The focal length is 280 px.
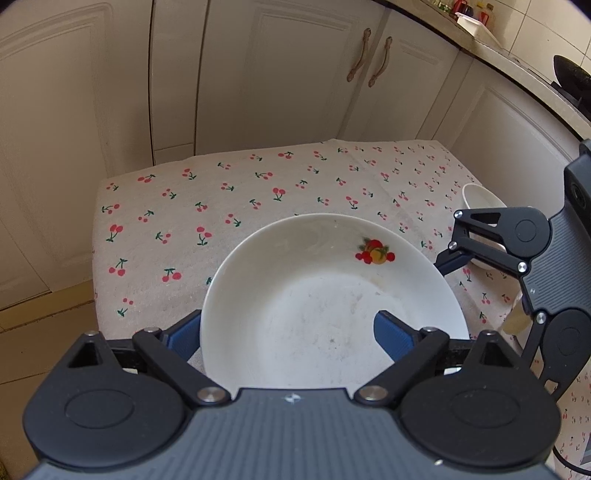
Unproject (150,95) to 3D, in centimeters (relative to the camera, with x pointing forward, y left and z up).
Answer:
(36.0, 23.5, 25.2)

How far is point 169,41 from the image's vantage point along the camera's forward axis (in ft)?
0.987

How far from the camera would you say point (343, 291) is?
195 millimetres

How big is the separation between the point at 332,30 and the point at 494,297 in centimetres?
53.0

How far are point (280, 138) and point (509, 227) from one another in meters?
0.524

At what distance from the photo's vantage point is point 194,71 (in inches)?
14.47

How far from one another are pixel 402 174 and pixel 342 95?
0.350 metres

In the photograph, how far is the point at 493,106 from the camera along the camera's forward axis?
0.570 m

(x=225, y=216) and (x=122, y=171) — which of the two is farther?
(x=122, y=171)

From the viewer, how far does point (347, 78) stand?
53.1 centimetres

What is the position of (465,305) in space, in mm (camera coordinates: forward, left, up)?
(222, -166, -55)

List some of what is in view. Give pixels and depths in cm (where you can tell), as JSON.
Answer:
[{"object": "small white bowl", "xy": [480, 195], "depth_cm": 27.6}, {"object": "white plate", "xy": [325, 295], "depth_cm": 18.9}, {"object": "dark pan", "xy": [570, 74]}, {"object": "cherry-print tablecloth", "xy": [177, 221], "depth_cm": 20.6}]

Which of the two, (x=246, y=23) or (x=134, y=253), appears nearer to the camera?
(x=134, y=253)

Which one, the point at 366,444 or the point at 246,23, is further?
the point at 246,23

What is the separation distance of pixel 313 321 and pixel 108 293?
143 mm

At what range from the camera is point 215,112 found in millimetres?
455

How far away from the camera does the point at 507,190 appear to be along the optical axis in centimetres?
62.7

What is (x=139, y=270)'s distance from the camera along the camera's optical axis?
0.571 ft
